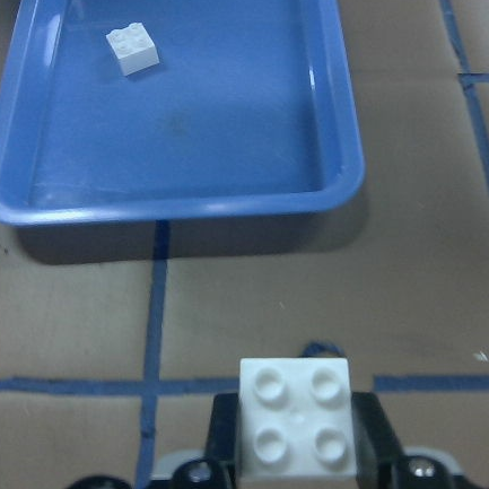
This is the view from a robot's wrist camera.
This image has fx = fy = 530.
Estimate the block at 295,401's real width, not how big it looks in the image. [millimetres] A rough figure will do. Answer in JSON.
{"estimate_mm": 30}
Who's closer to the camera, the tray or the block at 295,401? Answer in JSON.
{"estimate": "block"}
